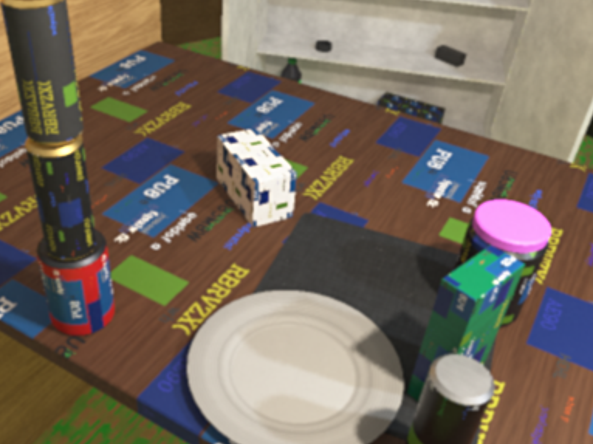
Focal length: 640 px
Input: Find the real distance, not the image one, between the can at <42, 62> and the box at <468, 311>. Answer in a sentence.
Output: In the real scene, the can at <42, 62> and the box at <468, 311> are separated by 42.9cm, point to point.
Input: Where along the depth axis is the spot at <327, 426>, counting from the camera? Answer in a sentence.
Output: From the viewpoint of this photo, the spot at <327, 426> is 64.5cm away.
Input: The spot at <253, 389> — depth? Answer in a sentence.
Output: From where the picture was taken, the spot at <253, 389> is about 67.6cm away.
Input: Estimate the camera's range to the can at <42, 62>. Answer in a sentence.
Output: The camera's distance to the can at <42, 62> comes out to 52.7cm.
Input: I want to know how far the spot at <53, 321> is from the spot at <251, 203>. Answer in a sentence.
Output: Measured point to point, the spot at <53, 321> and the spot at <251, 203> are 31.0cm apart.
